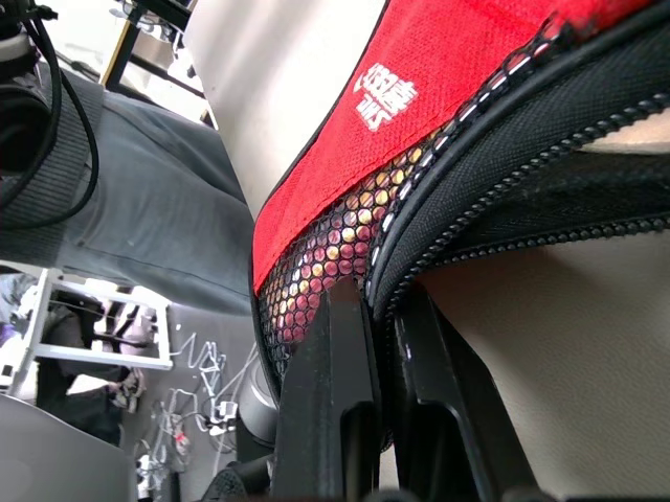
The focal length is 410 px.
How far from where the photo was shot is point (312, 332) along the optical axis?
7.2 cm

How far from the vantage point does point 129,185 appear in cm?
54.3

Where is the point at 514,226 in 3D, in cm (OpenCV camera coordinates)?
(3.5, -0.4, 7.6)

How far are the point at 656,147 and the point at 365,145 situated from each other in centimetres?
6.3

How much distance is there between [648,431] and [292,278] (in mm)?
88

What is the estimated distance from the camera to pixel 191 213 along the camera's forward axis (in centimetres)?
60.2

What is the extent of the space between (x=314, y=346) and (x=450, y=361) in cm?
2.2

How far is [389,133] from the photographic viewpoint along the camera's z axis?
106mm

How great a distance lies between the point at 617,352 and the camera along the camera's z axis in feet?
0.283

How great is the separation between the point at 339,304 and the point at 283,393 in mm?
19

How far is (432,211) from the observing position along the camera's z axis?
6.9 centimetres

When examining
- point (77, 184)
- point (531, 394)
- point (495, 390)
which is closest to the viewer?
point (495, 390)

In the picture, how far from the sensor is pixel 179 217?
0.589 meters

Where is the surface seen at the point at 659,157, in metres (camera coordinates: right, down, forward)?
(0.054, -0.015, 0.066)

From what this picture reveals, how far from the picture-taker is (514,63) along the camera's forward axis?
2.43 inches

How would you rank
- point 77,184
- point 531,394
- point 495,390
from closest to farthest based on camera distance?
point 495,390, point 531,394, point 77,184

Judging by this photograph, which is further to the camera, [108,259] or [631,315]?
[108,259]

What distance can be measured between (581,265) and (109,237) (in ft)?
1.822

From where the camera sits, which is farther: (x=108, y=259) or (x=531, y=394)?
(x=108, y=259)

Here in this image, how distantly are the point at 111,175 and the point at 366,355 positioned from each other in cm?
55.1

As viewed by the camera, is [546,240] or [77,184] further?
[77,184]

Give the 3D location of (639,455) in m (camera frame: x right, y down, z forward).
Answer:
(0.063, 0.042, 0.081)

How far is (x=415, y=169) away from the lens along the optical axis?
7.2 centimetres
